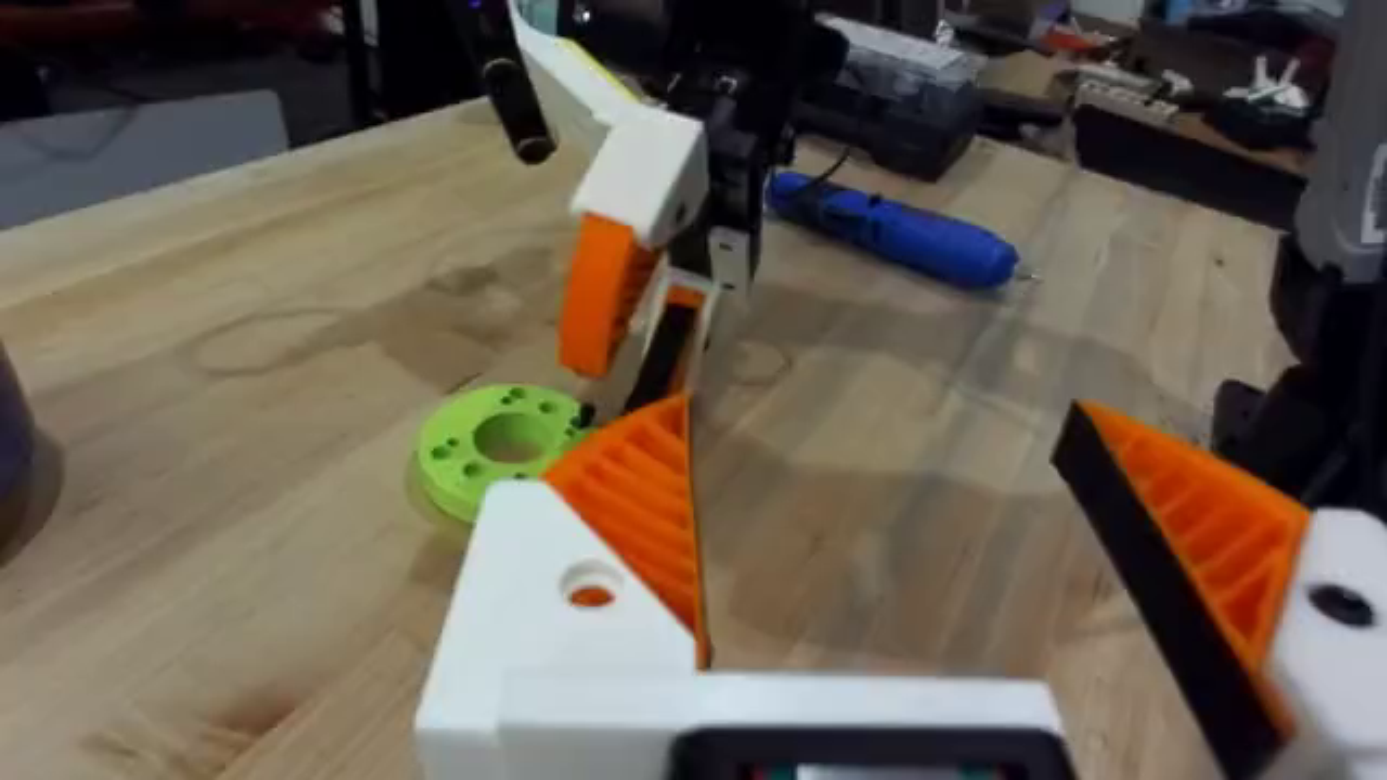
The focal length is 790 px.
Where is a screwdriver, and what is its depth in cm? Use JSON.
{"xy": [917, 239], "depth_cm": 60.7}
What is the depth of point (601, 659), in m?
0.122
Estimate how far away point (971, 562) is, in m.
0.388
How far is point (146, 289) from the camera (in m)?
0.472
